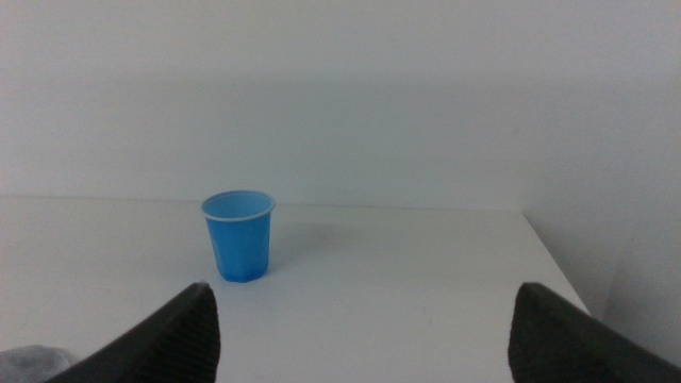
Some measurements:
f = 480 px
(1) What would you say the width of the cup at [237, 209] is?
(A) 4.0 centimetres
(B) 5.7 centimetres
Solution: (B) 5.7 centimetres
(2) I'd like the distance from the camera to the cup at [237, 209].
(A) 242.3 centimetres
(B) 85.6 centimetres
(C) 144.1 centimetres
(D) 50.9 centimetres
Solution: (D) 50.9 centimetres
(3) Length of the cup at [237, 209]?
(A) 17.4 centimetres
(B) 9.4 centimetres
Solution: (B) 9.4 centimetres
